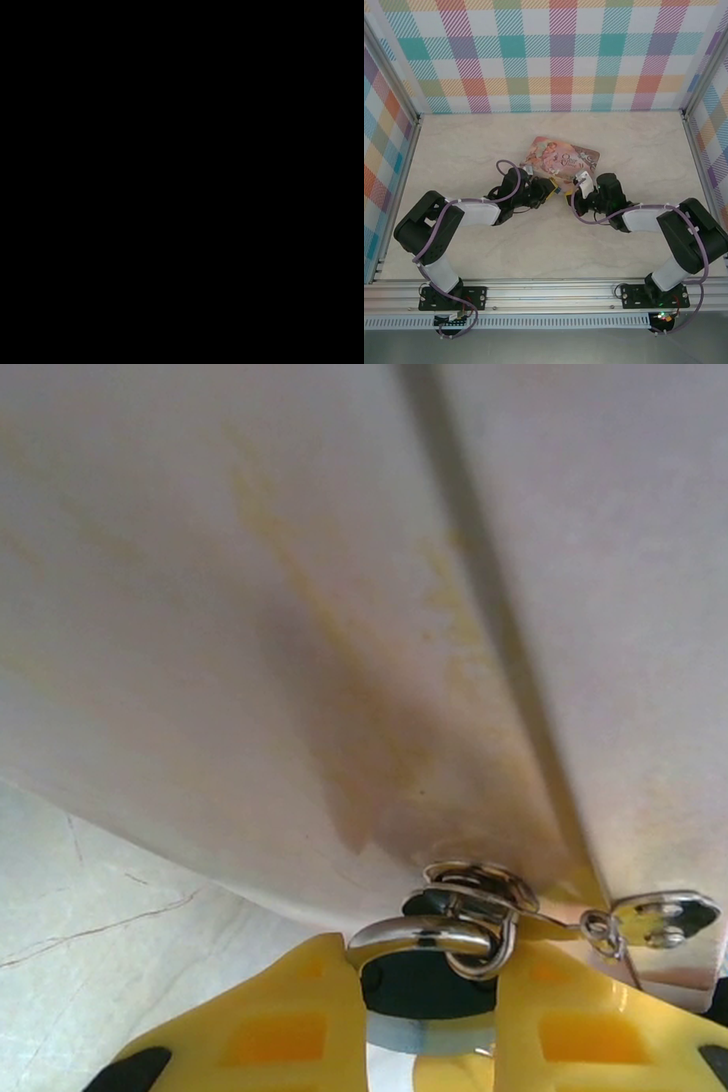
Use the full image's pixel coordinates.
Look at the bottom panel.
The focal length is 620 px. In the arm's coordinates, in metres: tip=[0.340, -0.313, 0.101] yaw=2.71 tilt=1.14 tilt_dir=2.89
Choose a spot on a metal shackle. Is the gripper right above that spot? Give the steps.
Metal shackle: pixel (433, 934)
Spot straight below the gripper: (74, 872)
Offset right in the picture ~ -0.012 m, ignoring height (the point only appears right of the landing spot because of the viewpoint)
Offset up in the picture ~ 0.016 m, ignoring height (the point only appears below the landing spot because of the viewpoint)
Picture right, in the arm's axes = (cos(yaw), sin(yaw)) = (cos(2.71), sin(2.71)) = (-0.908, 0.418)
Picture up, in the arm's axes = (-sin(yaw), cos(yaw)) = (-0.418, -0.908)
Move = offset right * picture right + offset up * picture up = -0.012 * (-0.908, 0.418) + 0.016 * (-0.418, -0.908) = (0.004, -0.020) m
Target = tip + move = (0.340, -0.313) + (0.004, -0.020) = (0.344, -0.333) m
Distance to move = sqrt(0.004**2 + (-0.020)**2) = 0.02040 m
Lined up (within 0.02 m)? 0.02040 >= 0.02, so no
